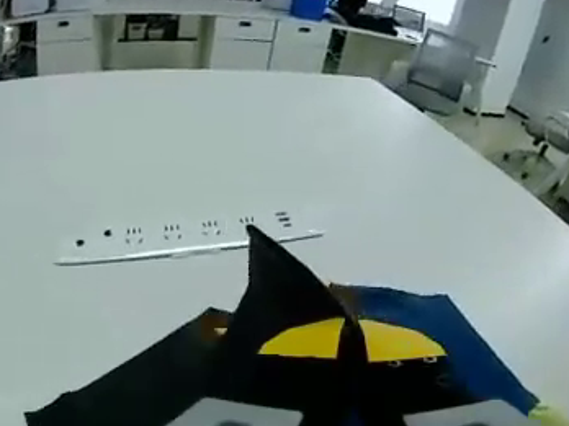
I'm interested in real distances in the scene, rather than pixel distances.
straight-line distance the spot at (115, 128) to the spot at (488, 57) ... 430 cm
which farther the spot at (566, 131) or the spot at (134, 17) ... the spot at (134, 17)
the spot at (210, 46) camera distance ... 203 cm
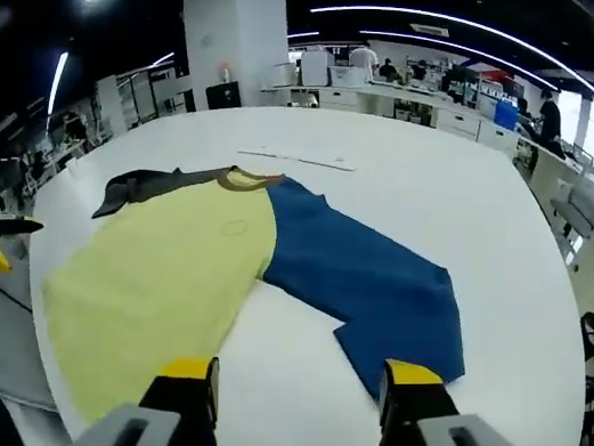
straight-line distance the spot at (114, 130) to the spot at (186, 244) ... 593 cm
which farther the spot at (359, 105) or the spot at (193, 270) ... the spot at (359, 105)
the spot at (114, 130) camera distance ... 405 cm
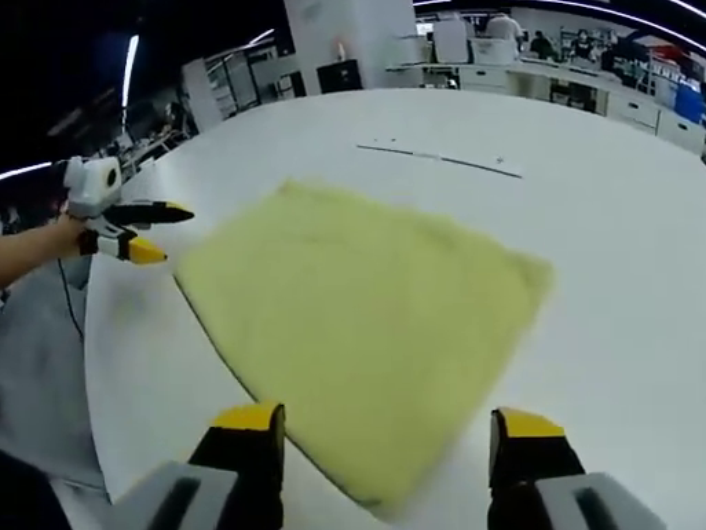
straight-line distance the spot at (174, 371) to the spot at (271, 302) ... 11 cm
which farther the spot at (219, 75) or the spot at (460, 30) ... the spot at (219, 75)
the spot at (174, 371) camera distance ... 21 cm
